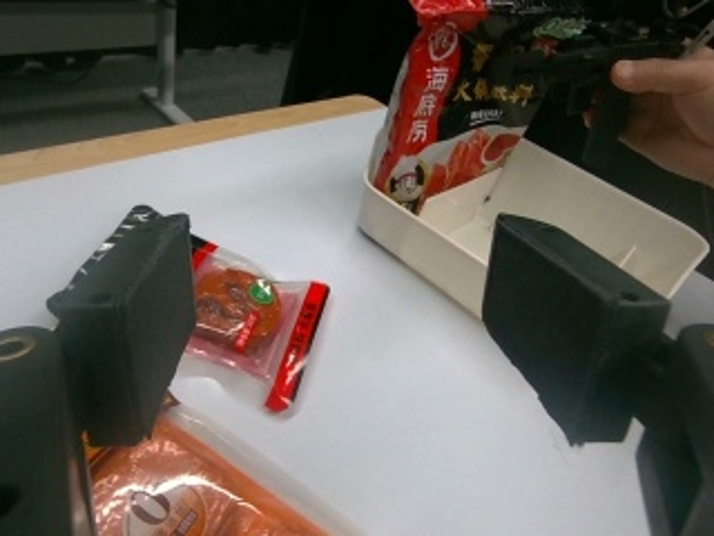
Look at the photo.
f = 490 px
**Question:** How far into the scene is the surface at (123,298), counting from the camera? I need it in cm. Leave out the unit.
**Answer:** 6.8

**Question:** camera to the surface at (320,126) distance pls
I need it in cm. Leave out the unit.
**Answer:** 57.5

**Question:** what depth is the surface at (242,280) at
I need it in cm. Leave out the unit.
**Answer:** 32.0

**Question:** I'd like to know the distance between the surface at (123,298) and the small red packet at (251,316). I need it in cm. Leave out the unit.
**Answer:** 23.3

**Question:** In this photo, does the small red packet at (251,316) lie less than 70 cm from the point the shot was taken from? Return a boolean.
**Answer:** true

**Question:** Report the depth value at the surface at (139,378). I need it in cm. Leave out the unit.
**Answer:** 7.2

